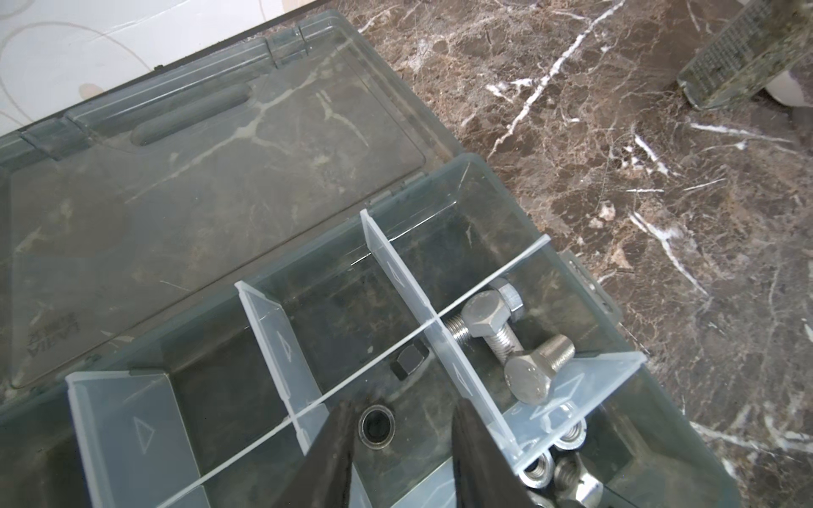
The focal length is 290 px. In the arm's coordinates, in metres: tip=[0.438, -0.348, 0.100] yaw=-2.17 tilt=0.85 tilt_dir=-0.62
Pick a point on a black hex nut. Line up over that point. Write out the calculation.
Black hex nut: at (409, 363)
Spot straight below the gripper: (398, 399)
Offset right in the picture ≈ 0.006 m
Offset up in the picture ≈ 0.018 m
Picture right, in the arm's axes = (cos(yaw), sin(yaw)) = (cos(-2.17), sin(-2.17)) = (-0.564, -0.826)
Picture up, in the arm's axes = (-sin(yaw), cos(yaw)) = (0.826, -0.564)
Move = offset right × picture right + offset up × picture up = 0.006 × (-0.564, -0.826) + 0.018 × (0.826, -0.564) = (0.011, -0.015) m
New position = tip + move = (0.438, -0.348) + (0.011, -0.015) = (0.449, -0.363) m
Distance to move = √(0.011² + (-0.015)²) = 0.019 m
Already lined up (within 0.02 m)? 0.019 < 0.02, so yes
